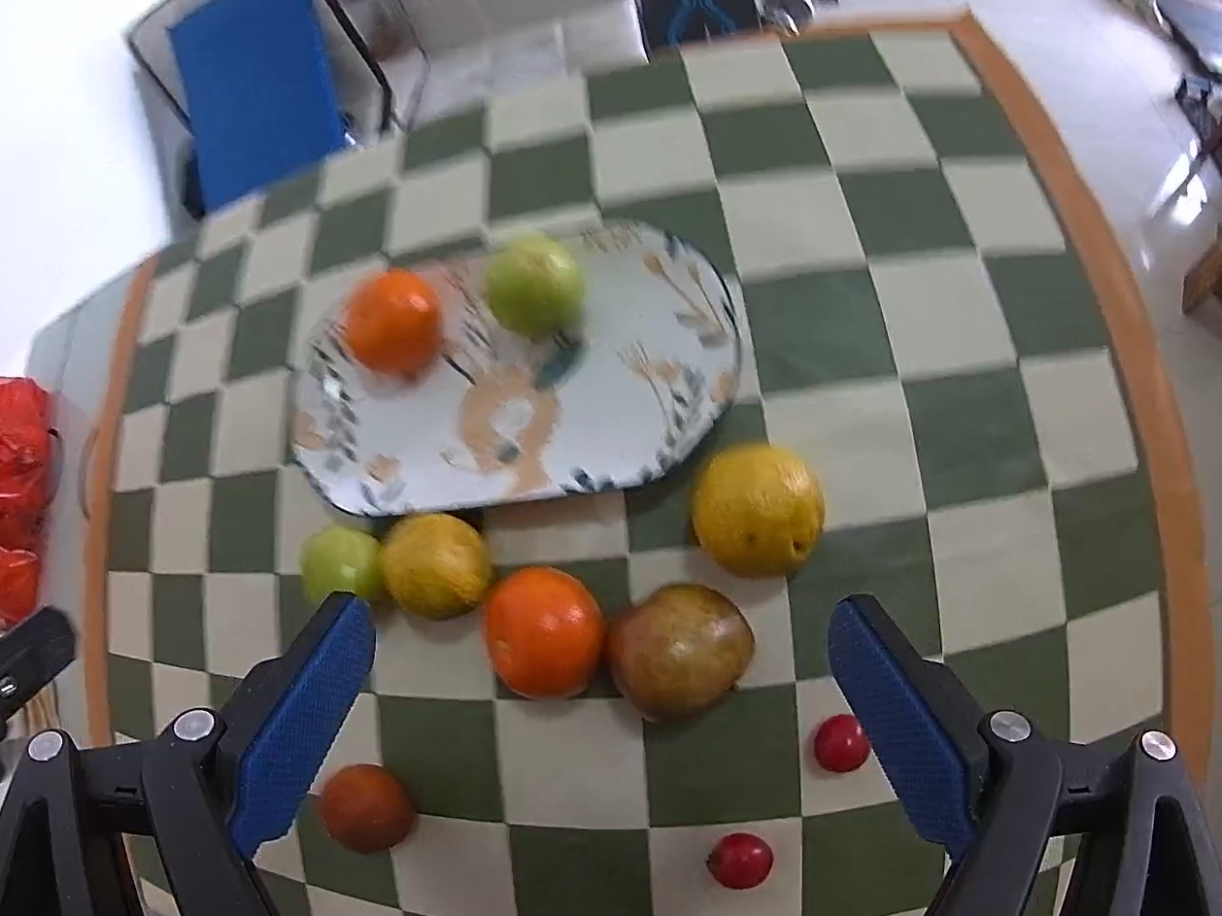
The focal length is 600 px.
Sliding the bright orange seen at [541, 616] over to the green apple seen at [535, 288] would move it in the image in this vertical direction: up.
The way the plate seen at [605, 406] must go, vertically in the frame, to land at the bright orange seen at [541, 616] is down.
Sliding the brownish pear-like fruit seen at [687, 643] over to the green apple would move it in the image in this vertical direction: up.
